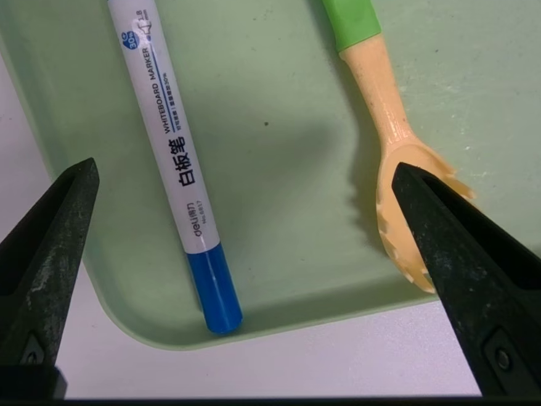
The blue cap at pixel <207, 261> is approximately 0.015 m in width.
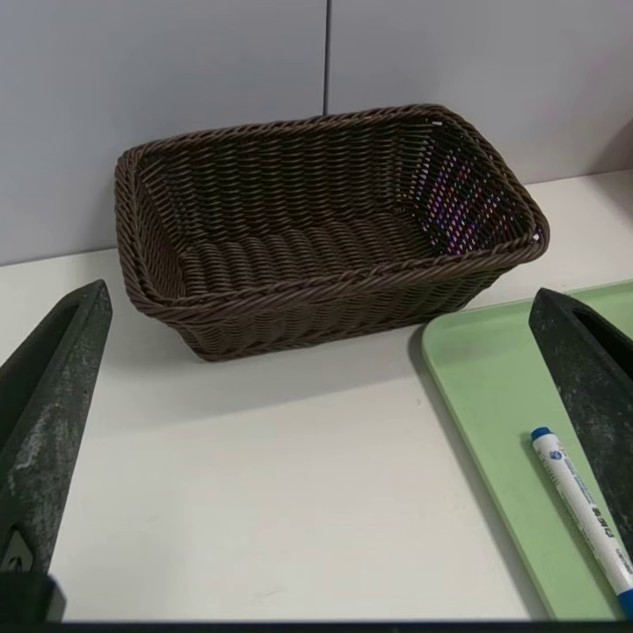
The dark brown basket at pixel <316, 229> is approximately 0.190 m in width.
